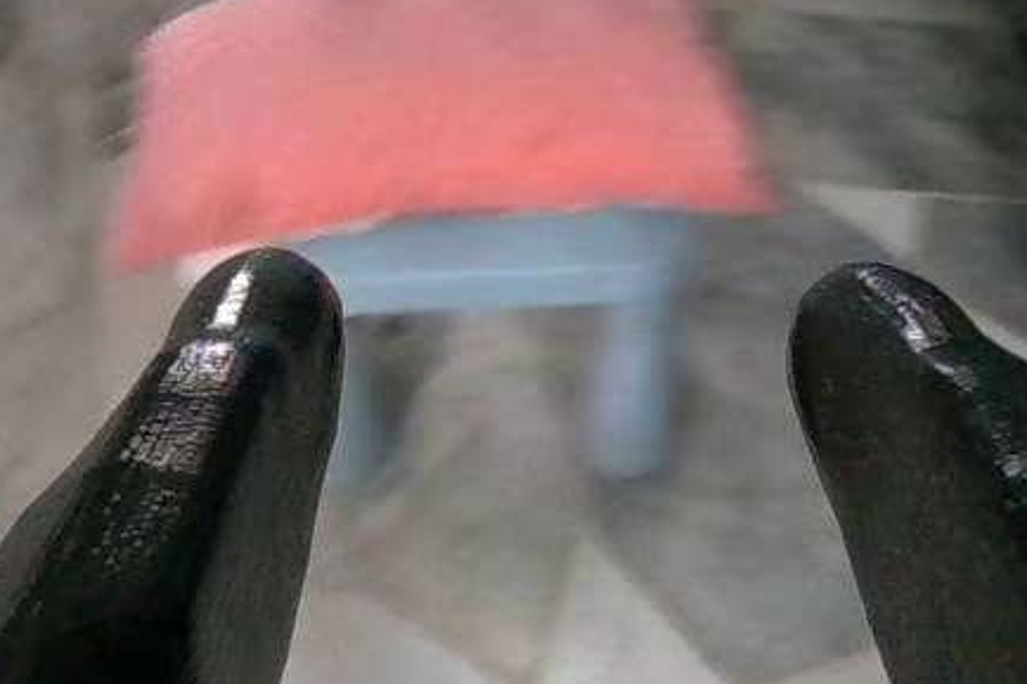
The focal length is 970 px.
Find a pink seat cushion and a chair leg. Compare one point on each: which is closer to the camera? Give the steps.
Pink seat cushion: at (323, 100), depth ≈ 61.8 cm
Chair leg: at (365, 431), depth ≈ 79.8 cm
Compare the depths: 61.8 < 79.8
Closer: pink seat cushion
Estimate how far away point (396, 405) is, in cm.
87.1
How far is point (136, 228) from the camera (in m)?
0.592
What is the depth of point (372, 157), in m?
0.592
